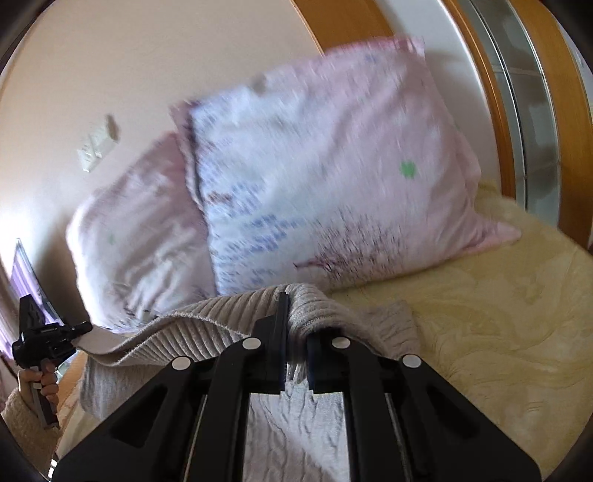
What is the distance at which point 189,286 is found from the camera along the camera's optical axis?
13.88 inches

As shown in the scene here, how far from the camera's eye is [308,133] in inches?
10.41

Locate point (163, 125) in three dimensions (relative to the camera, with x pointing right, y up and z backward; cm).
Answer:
(-28.6, 25.0, -38.8)

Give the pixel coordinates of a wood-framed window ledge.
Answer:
[526,111]

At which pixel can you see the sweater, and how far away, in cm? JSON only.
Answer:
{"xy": [208, 326], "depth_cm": 12.4}

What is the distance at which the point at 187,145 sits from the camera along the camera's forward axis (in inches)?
13.83

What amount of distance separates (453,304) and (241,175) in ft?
1.022

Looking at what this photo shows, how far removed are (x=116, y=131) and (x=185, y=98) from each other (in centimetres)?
21.8

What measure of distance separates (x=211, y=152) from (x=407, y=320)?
1.160 ft

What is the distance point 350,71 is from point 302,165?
17.2 cm

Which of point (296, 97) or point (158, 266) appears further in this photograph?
point (158, 266)

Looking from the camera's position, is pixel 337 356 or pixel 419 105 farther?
pixel 419 105

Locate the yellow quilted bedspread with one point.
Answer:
(499, 315)

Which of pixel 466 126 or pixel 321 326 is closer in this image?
pixel 321 326

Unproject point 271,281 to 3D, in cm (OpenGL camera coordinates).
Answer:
(-3.2, -5.3, -29.3)

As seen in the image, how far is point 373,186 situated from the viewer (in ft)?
0.794

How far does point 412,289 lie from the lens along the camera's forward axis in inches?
9.79

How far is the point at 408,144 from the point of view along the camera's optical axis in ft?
0.764

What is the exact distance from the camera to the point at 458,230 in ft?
0.787

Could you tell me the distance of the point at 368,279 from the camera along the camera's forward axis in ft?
0.893
